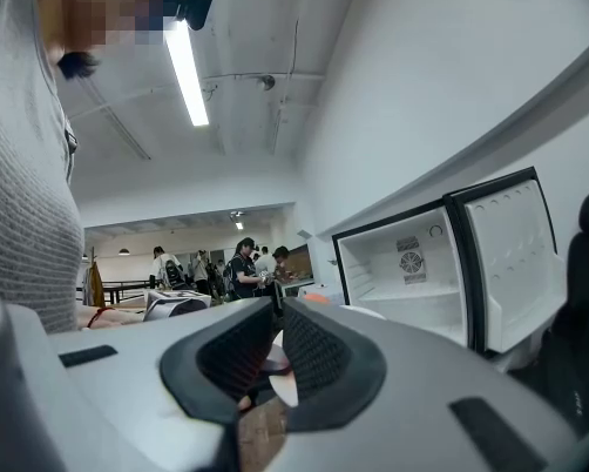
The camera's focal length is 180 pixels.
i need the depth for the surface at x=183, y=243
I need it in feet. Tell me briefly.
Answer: Close to 14.0 ft.
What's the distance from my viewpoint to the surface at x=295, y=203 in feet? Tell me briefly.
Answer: 11.3 ft from the camera.
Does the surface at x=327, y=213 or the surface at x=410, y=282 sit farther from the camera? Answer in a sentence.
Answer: It's the surface at x=327, y=213.
